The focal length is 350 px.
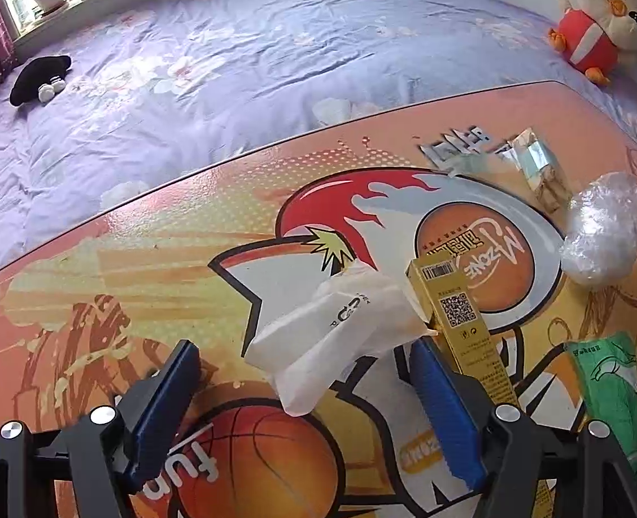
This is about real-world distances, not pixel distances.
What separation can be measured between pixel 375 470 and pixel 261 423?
0.042 meters

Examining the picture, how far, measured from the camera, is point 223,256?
0.145m

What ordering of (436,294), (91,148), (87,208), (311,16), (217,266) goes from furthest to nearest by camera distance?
1. (311,16)
2. (91,148)
3. (87,208)
4. (217,266)
5. (436,294)

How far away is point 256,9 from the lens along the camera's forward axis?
2.944 feet

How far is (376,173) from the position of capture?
0.175m

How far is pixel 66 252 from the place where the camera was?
5.71 inches

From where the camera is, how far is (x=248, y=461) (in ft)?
0.330

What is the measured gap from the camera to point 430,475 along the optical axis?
9.8 centimetres

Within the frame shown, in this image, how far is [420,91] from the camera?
2.124 ft

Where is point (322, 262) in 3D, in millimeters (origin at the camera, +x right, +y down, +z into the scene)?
(2, 1, 145)

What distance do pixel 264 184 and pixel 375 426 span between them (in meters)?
0.122

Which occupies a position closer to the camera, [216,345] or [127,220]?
[216,345]

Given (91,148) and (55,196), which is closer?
(55,196)

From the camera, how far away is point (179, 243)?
0.149m

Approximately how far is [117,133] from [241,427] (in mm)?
691

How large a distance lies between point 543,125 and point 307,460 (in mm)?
274

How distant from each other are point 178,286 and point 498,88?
0.286 m

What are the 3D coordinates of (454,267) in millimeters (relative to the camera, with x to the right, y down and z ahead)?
(53, 3, 128)

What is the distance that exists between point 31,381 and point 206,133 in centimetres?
55.3

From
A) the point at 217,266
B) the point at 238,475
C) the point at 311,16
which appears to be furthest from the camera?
the point at 311,16

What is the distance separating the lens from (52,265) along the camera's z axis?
0.460 feet

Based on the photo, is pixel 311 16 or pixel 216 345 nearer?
pixel 216 345

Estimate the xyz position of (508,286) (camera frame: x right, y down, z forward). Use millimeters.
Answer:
(85, 12, 139)
